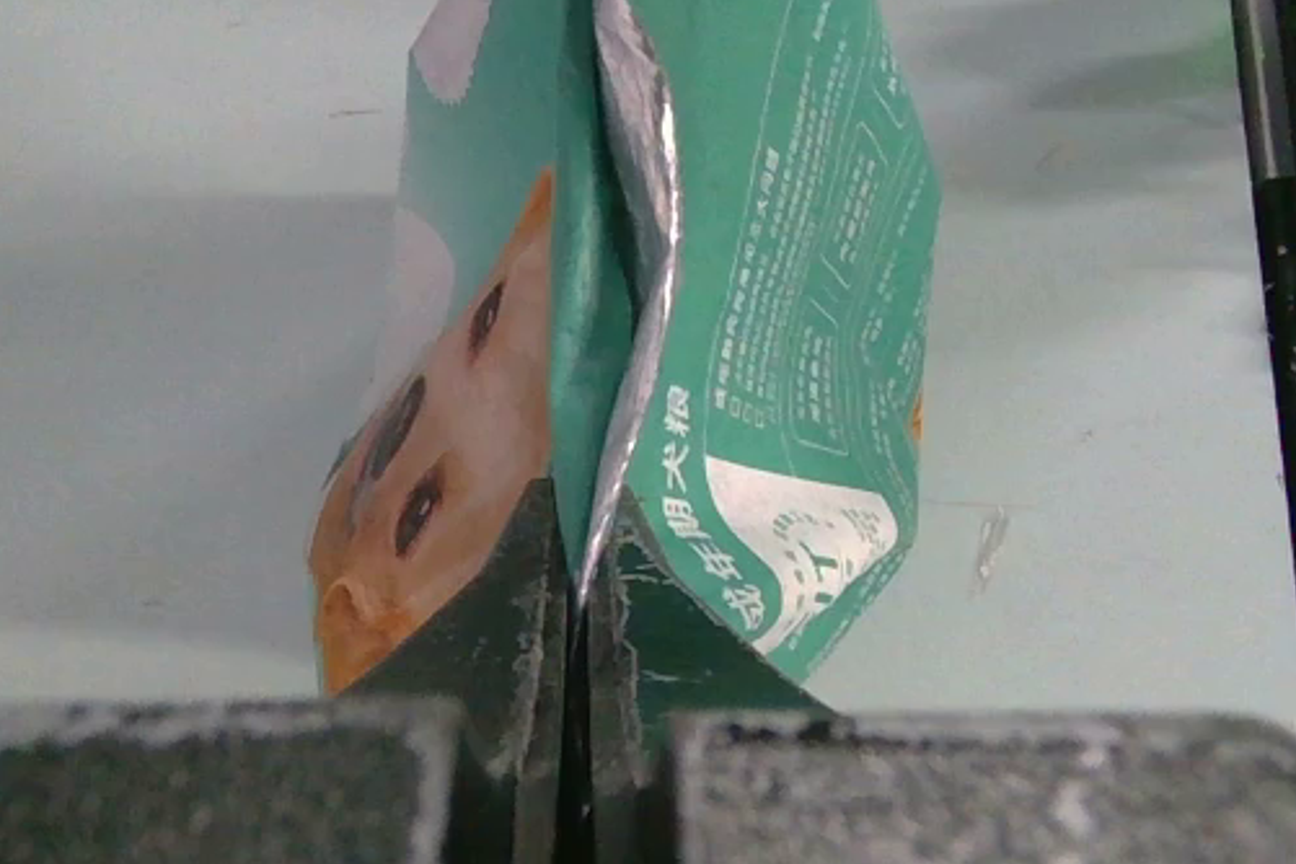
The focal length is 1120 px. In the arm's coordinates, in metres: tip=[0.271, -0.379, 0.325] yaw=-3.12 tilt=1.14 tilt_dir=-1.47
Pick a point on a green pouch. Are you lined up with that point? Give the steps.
Green pouch: at (663, 218)
Spot straight below the gripper: (732, 603)
Gap right in the picture ≈ 0.017 m, ignoring height (the point only appears left of the landing spot because of the viewpoint)
Gap up in the picture ≈ 0.024 m
Picture right, in the arm's axes = (cos(yaw), sin(yaw)) = (cos(-3.12), sin(-3.12)) = (-1.000, -0.022)
Picture up, in the arm's axes = (-sin(yaw), cos(yaw)) = (0.022, -1.000)
Move = gap right · picture right + gap up · picture up = 0.017 · (-1.000, -0.022) + 0.024 · (0.022, -1.000) = (-0.016, -0.024) m
Goal = tip + move = (0.271, -0.379) + (-0.016, -0.024) = (0.255, -0.403) m
Length of the move = √((-0.016)² + (-0.024)²) = 0.029 m
Lined up (within 0.02 m)? 0.029 ≥ 0.02, so no
